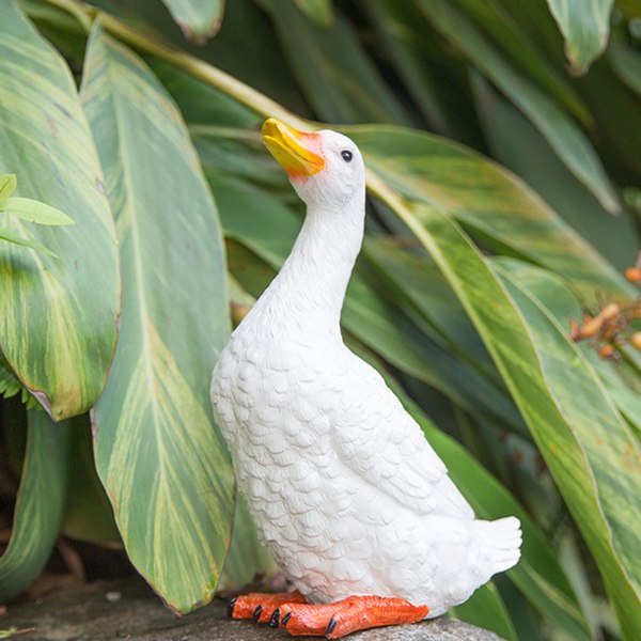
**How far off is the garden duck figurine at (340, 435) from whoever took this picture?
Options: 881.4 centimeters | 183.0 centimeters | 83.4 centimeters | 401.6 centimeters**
83.4 centimeters

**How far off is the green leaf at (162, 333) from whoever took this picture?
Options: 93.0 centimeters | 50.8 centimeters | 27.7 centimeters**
93.0 centimeters

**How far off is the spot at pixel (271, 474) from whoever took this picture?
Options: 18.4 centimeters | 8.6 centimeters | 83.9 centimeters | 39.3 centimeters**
83.9 centimeters

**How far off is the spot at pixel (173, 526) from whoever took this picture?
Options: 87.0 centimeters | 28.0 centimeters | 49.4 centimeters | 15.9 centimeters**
87.0 centimeters

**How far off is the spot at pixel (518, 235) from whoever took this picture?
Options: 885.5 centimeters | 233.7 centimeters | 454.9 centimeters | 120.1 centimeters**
120.1 centimeters

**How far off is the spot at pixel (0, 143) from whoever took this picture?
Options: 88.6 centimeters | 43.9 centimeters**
88.6 centimeters

